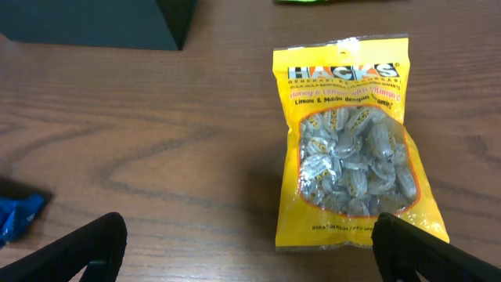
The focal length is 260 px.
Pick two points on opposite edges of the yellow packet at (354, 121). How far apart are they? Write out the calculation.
Actual size ≈ 16.8 cm
Edges: (350, 38), (362, 246)
Size in the image = √((362 − 350)² + (246 − 38)²) = 208 px
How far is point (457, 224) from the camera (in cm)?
18.3
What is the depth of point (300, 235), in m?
0.177
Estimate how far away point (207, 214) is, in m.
0.201
